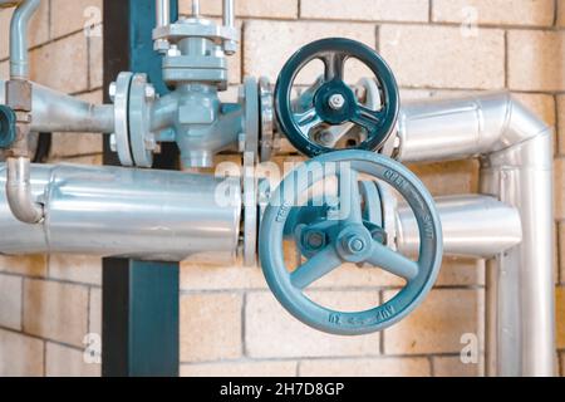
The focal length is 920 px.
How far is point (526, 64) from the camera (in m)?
1.660
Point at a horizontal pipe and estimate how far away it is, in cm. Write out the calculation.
Pixel: (465, 127)
Edges: (398, 133), (541, 121)
Span in pixels = sqrt((541 - 398)**2 + (133 - 121)**2) = 144 px
True span ~ 23.5 cm
Distance = focal length * true span / span in pixels = 920 * 23.5 / 144 = 150.1 cm
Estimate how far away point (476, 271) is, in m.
1.649
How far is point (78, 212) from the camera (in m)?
1.383
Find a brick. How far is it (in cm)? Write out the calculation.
Pixel: (299, 336)
Edges: (245, 328), (378, 333)
Span in pixels = sqrt((378 - 245)**2 + (333 - 328)**2) = 133 px
True span ~ 23.4 cm
Distance = focal length * true span / span in pixels = 920 * 23.4 / 133 = 161.9 cm
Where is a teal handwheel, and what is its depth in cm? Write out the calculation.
Pixel: (348, 241)
Edges: (270, 288), (430, 195)
Span in pixels = sqrt((430 - 270)**2 + (288 - 195)**2) = 185 px
True span ~ 25.4 cm
Distance = focal length * true span / span in pixels = 920 * 25.4 / 185 = 126.3 cm
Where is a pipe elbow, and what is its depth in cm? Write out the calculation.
Pixel: (21, 192)
Edges: (13, 158), (30, 222)
Span in pixels = sqrt((30 - 13)**2 + (222 - 158)**2) = 66 px
True span ~ 9.5 cm
Distance = focal length * true span / span in pixels = 920 * 9.5 / 66 = 132.4 cm
